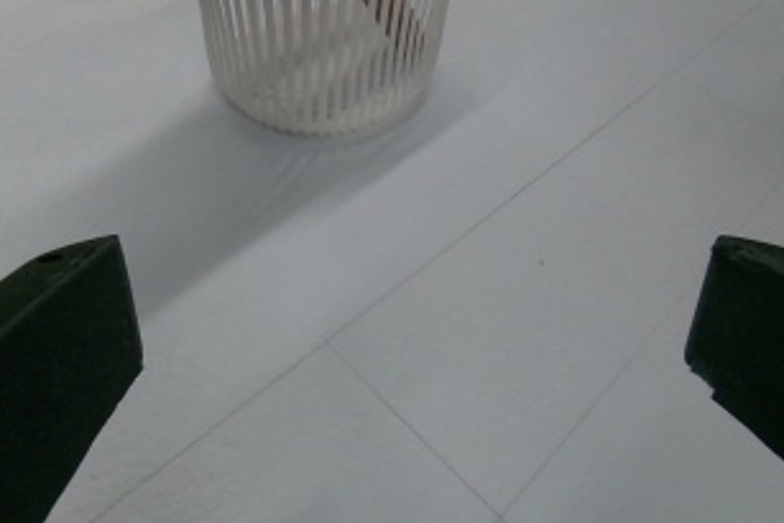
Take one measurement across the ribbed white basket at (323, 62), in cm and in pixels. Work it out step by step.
Actual size ≈ 11.1 cm
Opposite edges: (213, 67), (432, 67)
Size in the image = 432 − 213 = 219 px
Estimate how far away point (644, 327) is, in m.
0.251
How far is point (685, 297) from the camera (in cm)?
26.2
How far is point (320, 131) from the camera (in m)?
0.279
